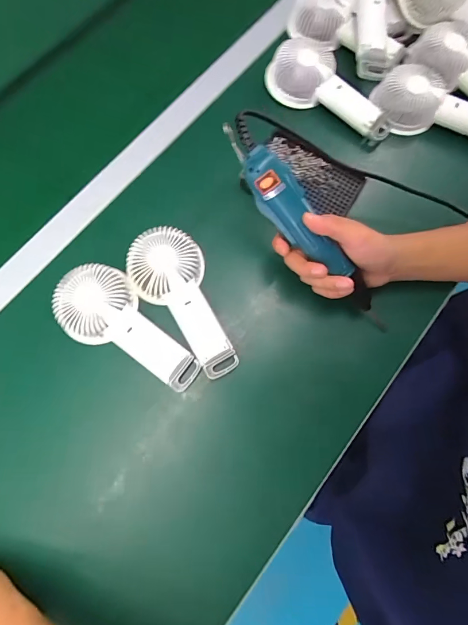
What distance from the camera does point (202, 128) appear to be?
470mm

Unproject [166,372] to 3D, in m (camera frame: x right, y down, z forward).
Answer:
(-0.073, 0.062, 0.379)

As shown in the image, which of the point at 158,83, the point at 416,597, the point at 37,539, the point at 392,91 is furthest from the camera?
the point at 158,83

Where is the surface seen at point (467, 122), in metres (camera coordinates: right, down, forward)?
(0.307, -0.252, 0.464)

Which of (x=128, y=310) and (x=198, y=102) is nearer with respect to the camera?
(x=128, y=310)

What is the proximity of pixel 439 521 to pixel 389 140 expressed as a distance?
1.453ft

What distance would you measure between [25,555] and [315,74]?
2.089 ft

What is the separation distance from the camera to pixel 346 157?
0.499m

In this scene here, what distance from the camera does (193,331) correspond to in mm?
388

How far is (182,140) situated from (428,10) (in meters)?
0.369

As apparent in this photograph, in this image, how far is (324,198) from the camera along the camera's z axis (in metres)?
0.438

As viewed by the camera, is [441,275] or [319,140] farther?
[319,140]

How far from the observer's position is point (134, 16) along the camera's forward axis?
70.7 cm

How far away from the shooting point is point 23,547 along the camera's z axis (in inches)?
14.19

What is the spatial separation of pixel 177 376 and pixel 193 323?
0.059 meters

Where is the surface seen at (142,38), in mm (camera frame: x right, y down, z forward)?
(-211, -630, 753)

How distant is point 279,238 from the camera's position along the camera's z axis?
369mm

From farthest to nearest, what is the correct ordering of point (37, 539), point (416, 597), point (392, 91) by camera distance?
point (392, 91) > point (37, 539) > point (416, 597)

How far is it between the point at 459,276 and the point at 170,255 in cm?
32.6

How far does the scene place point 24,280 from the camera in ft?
1.387

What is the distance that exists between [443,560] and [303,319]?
0.271 metres

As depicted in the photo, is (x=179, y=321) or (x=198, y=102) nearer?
(x=179, y=321)

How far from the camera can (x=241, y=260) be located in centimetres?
48.5
